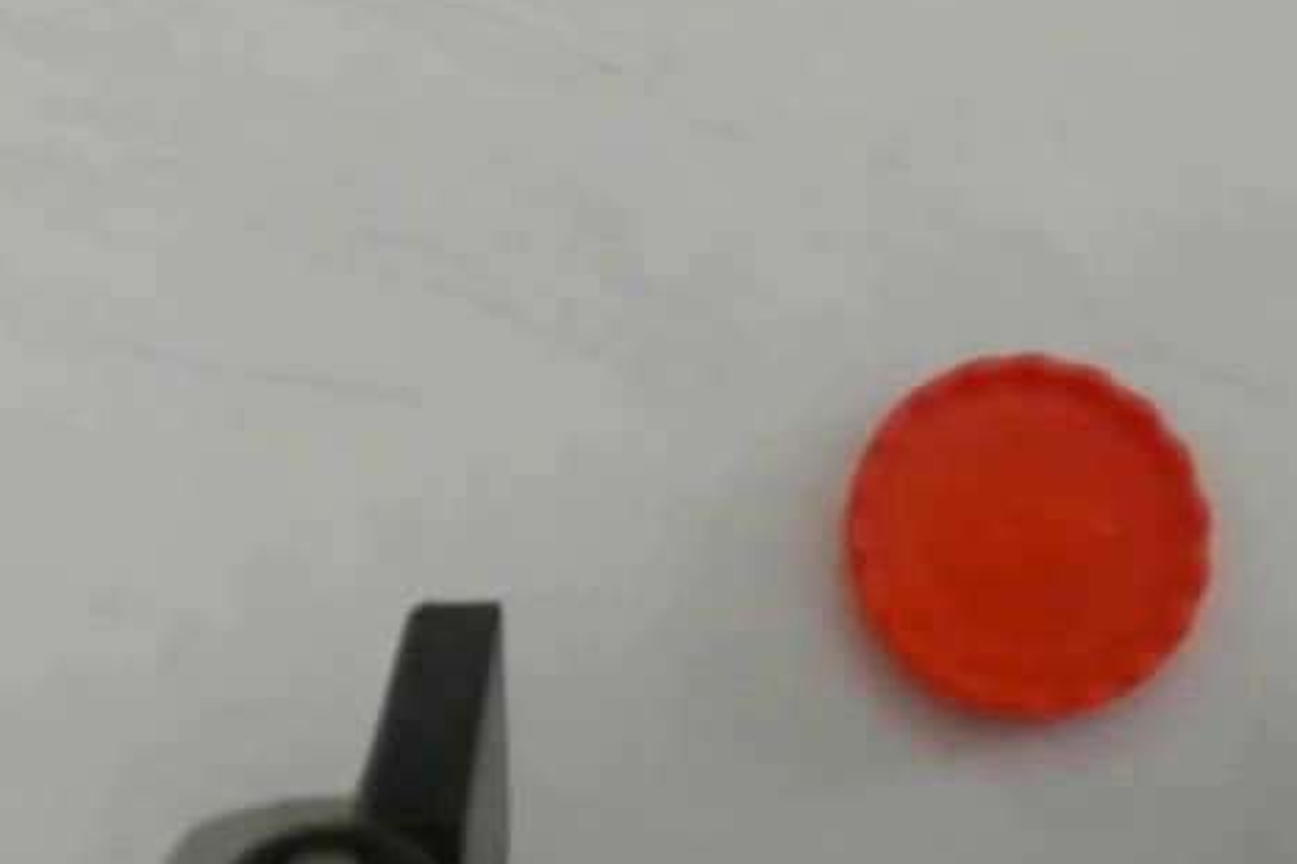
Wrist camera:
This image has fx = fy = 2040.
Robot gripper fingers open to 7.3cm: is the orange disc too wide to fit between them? No
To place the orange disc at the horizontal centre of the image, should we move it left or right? Left
